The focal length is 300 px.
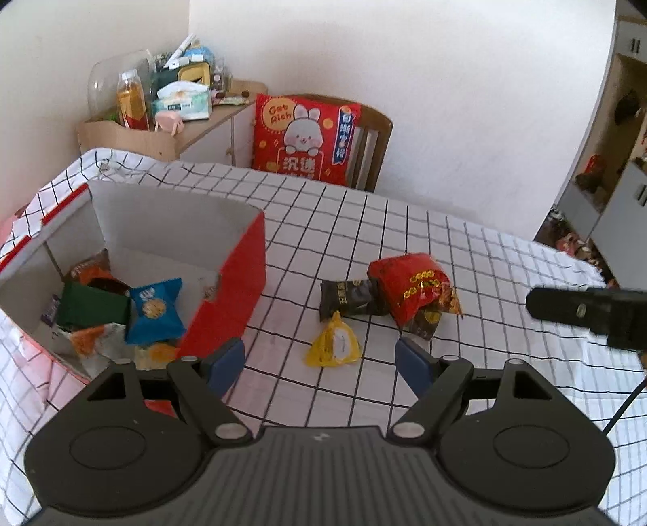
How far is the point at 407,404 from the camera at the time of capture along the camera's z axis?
273 millimetres

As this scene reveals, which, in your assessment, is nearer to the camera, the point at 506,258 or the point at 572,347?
the point at 572,347

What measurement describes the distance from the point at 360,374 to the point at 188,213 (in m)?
0.258

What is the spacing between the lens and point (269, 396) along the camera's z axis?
26.6 cm

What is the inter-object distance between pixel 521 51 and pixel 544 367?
40.93 inches

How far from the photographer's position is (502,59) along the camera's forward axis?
0.714 metres

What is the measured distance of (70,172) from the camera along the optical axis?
1.411 ft

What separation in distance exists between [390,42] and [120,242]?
38.70 inches

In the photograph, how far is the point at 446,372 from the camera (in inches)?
3.41

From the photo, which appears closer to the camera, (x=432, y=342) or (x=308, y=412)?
(x=308, y=412)

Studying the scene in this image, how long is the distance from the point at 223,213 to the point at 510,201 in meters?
1.215

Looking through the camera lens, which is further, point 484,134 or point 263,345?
point 484,134

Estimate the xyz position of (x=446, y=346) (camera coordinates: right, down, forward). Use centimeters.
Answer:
(14.7, 9.1, 32.5)

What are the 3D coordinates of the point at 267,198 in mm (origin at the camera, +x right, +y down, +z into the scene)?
(-90, -120, 496)

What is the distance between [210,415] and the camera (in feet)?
0.212

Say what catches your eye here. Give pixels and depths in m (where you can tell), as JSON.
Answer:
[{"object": "red bag", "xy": [413, 285], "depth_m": 0.314}, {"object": "red rabbit cushion", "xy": [305, 140], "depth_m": 0.935}, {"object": "black packet", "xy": [348, 299], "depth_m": 0.328}, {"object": "yellow packet", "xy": [335, 343], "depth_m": 0.283}, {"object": "wooden side cabinet", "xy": [170, 134]}]

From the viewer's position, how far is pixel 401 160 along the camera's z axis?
108.5cm

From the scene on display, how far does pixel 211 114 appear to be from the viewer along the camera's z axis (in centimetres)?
73.6
